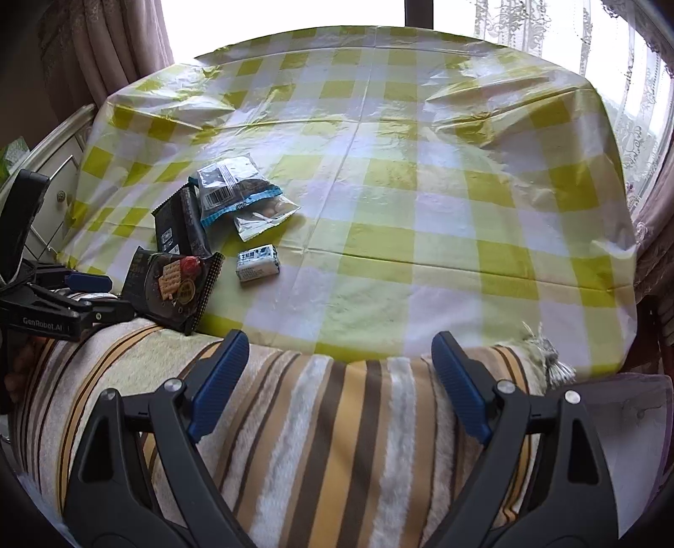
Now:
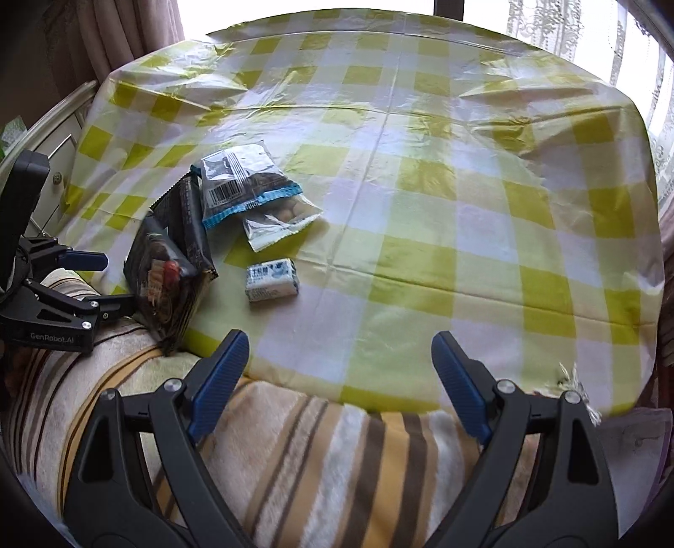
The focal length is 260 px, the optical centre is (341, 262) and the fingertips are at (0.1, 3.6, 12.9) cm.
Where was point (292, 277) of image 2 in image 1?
[274, 257]
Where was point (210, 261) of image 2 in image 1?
[210, 252]
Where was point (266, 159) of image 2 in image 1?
[251, 168]
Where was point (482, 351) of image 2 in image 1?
[440, 313]
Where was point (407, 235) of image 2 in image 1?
[371, 222]
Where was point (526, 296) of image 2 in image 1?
[483, 265]
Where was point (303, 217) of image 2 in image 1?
[284, 213]
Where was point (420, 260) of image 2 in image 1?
[383, 240]
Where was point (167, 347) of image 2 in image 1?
[171, 322]
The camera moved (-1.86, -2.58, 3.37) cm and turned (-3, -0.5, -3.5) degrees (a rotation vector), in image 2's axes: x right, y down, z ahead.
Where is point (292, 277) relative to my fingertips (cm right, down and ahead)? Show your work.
Match in image 1: (274, 257)
Lens distortion: small
With the camera's turn undone = (274, 257) rotated by (3, 0.5, 3.5) degrees = (277, 239)
Parallax in y = 239 - 277 = -38 px
Pixels from centre = 239 - 262 = -23 px
Depth = (focal length * move down - pixels from centre * move ahead) / parallax = (260 * (-2.58) - (-23) * 3.37) / (-38) = (-670.8 - (-77.51)) / (-38) = -593.29 / (-38) = 15.6 cm
Right of the camera = (x - centre x) * depth / focal length = (292 - 341) * 15.6 / 260 = -2.9 cm
Down from the camera = (y - centre y) * depth / focal length = (277 - 262) * 15.6 / 260 = 0.9 cm
Offset = (right, down, depth) - fingertips = (-2.9, 0.9, 15.6) - (0.1, 3.6, 12.9) = (-3.0, -2.7, 2.7) cm
If I closed now, would that point be between the fingertips? no
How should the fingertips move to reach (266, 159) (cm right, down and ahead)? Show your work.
Match in image 1: (251, 168)
Lens distortion: too large to triangulate
Depth ~ 20.6 cm
Right of the camera ~ -6.5 cm
Down from the camera ~ -8.9 cm
Offset = (right, down, depth) - fingertips = (-6.5, -8.9, 20.6) - (0.1, 3.6, 12.9) = (-6.6, -12.5, 7.7) cm
If I closed now, would that point be between the fingertips? no
